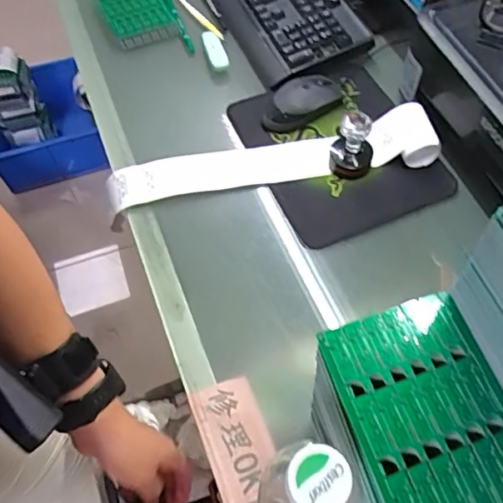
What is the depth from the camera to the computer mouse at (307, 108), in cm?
66.4
